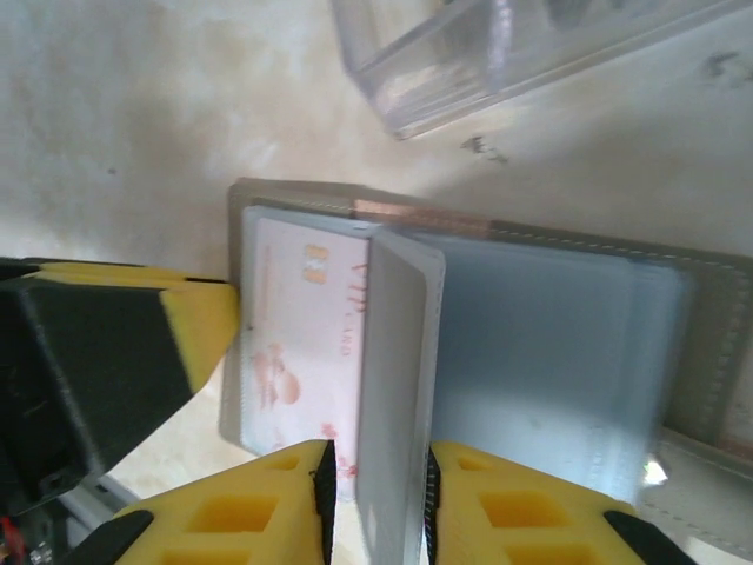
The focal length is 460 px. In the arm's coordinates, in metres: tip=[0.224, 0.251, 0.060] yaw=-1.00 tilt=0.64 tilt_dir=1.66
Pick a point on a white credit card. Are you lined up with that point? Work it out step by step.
White credit card: at (300, 341)
Where the gripper would land if it went straight down: (402, 443)
Gap right in the image: about -0.056 m
Gap up in the image: about 0.007 m
Image right, in the arm's axes = (cos(yaw), sin(yaw)) = (cos(-1.00), sin(-1.00)) = (0.540, -0.841)
Image up, in the arm's axes = (-sin(yaw), cos(yaw)) = (0.841, 0.540)
Move = gap right * image right + gap up * image up = -0.056 * (0.540, -0.841) + 0.007 * (0.841, 0.540) = (-0.024, 0.051) m
New position = tip + move = (0.224, 0.251) + (-0.024, 0.051) = (0.200, 0.302) m
Length of the move = sqrt((-0.024)^2 + 0.051^2) = 0.056 m
Lined up (within 0.02 m)? 0.056 >= 0.02, so no
